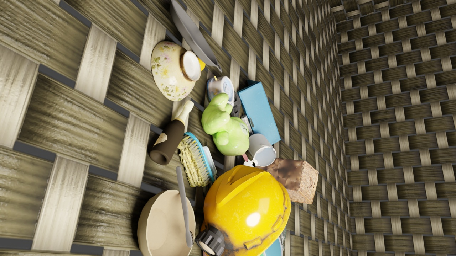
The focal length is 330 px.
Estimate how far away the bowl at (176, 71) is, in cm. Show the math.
Opposite edges: (173, 42), (173, 101)
True span across the line of sight ≈ 14.0 cm
Apparent span = 101 - 42 = 59 px
Depth = focal length * true span / apparent span = 330 * 14.0 / 59 = 78.3 cm
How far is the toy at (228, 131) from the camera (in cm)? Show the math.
Opposite edges: (210, 101), (247, 160)
True span across the line of sight ≈ 19.1 cm
Apparent span = sqrt((247 - 210)^2 + (160 - 101)^2) = 70 px
Depth = focal length * true span / apparent span = 330 * 19.1 / 70 = 90.0 cm
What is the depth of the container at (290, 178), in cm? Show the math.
Opposite edges: (271, 163), (311, 203)
True span across the line of sight ≈ 18.8 cm
Apparent span = sqrt((311 - 271)^2 + (203 - 163)^2) = 57 px
Depth = focal length * true span / apparent span = 330 * 18.8 / 57 = 108.8 cm
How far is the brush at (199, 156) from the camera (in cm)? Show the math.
Opposite edges: (185, 132), (205, 186)
True span across the line of sight ≈ 13.9 cm
Apparent span = sqrt((205 - 185)^2 + (186 - 132)^2) = 58 px
Depth = focal length * true span / apparent span = 330 * 13.9 / 58 = 79.1 cm
